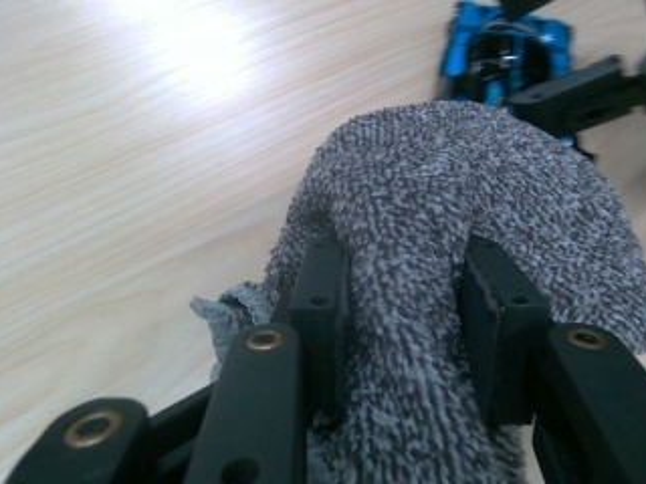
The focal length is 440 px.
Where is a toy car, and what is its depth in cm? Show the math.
Location: (505, 49)
Edge pixels: (448, 48), (570, 63)
Span in pixels = sqrt((570 - 448)^2 + (63 - 48)^2) = 123 px
True span: about 6.1 cm
Depth = focal length * true span / span in pixels = 440 * 6.1 / 123 = 21.8 cm
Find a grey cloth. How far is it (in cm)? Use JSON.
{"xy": [467, 192], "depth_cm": 9.4}
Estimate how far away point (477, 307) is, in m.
0.08
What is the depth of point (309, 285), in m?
0.08
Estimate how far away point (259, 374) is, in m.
0.06
